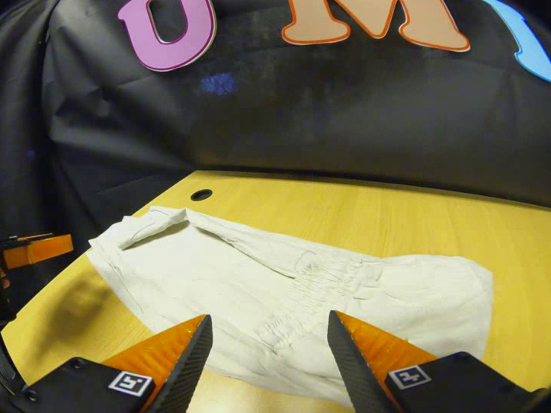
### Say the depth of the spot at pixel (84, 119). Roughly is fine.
Approx. 555 millimeters.

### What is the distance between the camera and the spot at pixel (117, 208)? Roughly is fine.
Approx. 748 millimeters.

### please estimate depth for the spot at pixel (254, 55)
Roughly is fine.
Approx. 382 millimeters.

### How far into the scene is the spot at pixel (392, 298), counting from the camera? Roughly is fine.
Approx. 227 millimeters.

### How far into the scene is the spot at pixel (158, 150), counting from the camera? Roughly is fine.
Approx. 629 millimeters.

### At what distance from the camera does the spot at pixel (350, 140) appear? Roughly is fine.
Approx. 452 millimeters.

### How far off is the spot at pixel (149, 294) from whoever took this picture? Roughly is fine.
Approx. 306 millimeters.

